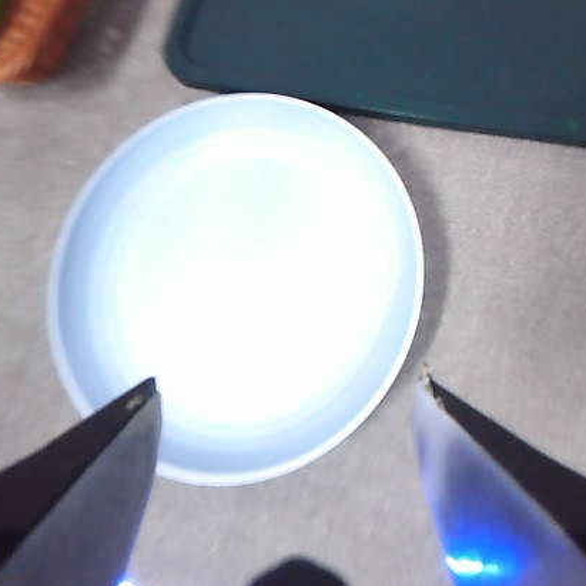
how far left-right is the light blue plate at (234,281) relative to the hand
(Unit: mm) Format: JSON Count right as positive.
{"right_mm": -29}
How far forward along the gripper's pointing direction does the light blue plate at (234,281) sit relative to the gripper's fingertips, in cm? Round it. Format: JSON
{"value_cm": 21}
